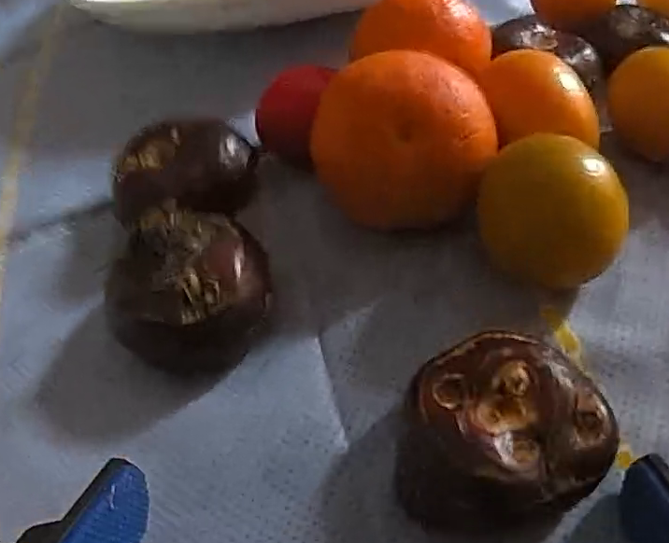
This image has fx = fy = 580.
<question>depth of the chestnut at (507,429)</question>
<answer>3.9 in.</answer>
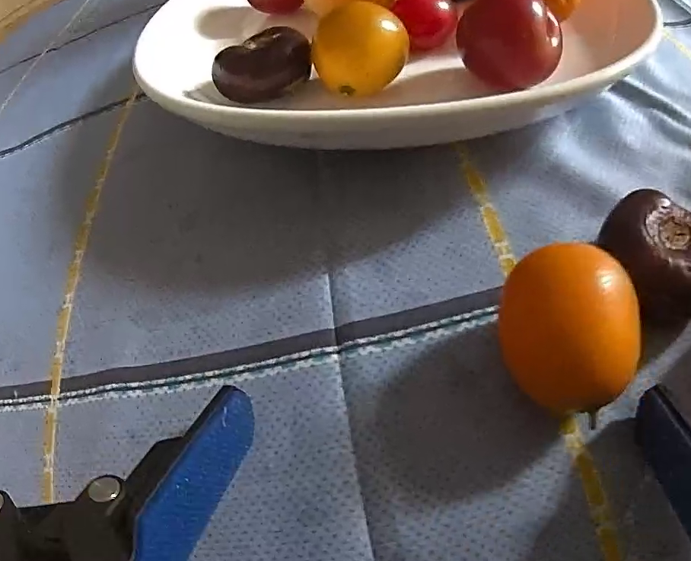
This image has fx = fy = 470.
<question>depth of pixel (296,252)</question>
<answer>5.9 in.</answer>
